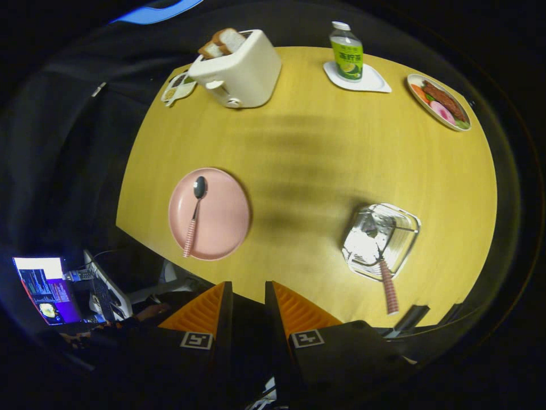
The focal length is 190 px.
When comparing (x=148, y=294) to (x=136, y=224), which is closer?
(x=136, y=224)

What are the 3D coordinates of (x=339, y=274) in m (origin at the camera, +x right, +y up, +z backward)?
(0.124, -0.141, -0.300)

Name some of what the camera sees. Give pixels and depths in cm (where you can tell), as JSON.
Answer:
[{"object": "wire cutlery holder", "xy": [381, 239]}, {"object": "fork", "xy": [387, 285]}, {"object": "spoon", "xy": [195, 213], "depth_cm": 38.6}, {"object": "pink plate", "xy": [227, 219], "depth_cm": 36.8}]

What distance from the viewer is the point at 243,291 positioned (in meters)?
0.354

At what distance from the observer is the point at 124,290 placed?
807mm

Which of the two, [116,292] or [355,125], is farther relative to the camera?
[116,292]

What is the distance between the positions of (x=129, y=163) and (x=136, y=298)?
0.918 meters

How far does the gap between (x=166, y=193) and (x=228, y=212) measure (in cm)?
20.1

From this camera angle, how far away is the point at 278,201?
1.126 feet

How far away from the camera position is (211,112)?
40.9 cm

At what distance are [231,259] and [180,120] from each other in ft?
1.512

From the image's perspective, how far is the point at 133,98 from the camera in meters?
0.629

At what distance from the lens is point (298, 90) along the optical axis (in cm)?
34.5

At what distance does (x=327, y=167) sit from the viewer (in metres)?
0.320

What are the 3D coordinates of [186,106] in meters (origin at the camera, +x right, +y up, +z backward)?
(-0.247, 0.348, -0.443)

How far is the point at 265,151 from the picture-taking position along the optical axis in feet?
1.173

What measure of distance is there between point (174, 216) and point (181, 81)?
53.9 centimetres

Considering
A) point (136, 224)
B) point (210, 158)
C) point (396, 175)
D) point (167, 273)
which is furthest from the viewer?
point (167, 273)
